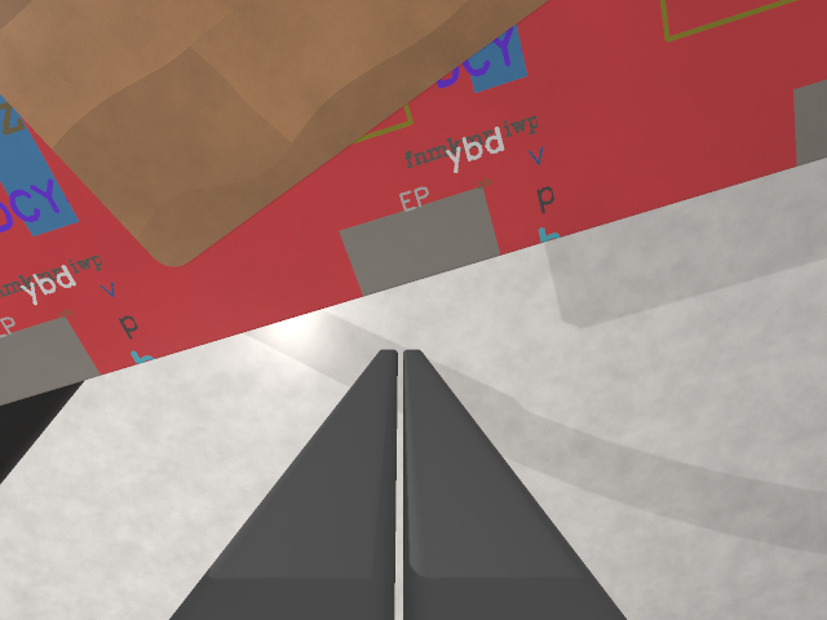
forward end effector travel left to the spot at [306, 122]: 0.252 m
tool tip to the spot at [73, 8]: 0.307 m
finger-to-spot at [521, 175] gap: 0.266 m
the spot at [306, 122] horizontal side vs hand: left
